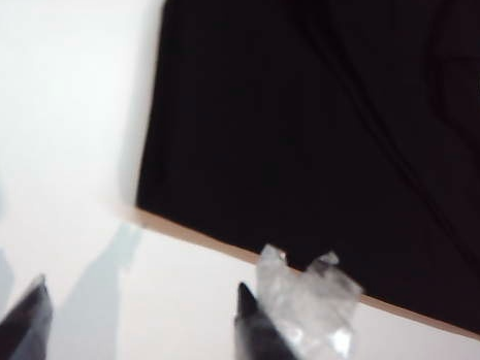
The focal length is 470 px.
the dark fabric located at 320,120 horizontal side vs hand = Right.
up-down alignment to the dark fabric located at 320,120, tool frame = Down: 6.9 cm.
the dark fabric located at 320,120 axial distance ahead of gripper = 19.6 cm.
